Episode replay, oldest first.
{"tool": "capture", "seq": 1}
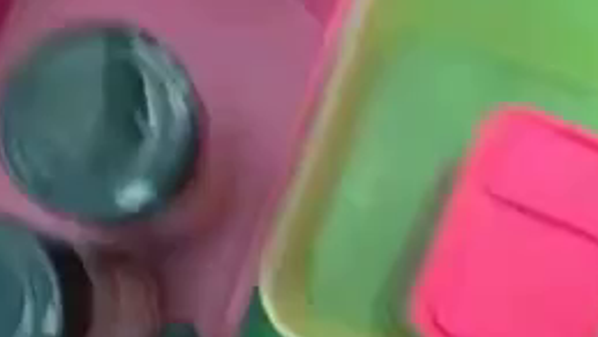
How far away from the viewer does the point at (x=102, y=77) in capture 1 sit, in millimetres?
165 mm
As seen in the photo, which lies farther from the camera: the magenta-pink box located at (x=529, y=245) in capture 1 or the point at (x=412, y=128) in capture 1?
The point at (x=412, y=128) in capture 1
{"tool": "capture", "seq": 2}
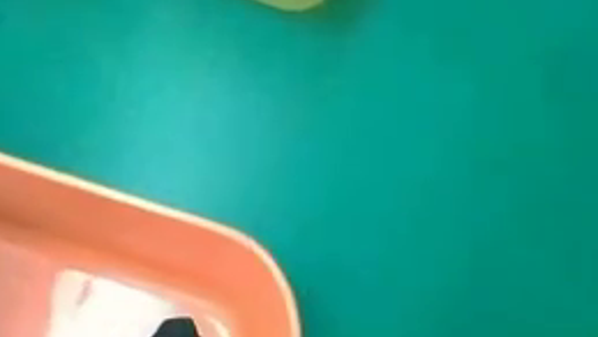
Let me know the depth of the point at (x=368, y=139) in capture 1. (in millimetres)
271 mm
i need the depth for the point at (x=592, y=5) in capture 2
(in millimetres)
342 mm
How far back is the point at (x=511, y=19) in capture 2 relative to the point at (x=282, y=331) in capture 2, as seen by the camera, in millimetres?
112 mm
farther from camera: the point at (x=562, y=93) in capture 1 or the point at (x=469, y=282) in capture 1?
The point at (x=562, y=93) in capture 1
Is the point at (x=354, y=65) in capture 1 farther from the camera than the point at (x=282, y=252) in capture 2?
No
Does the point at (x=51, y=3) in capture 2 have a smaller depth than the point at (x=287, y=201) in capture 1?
No
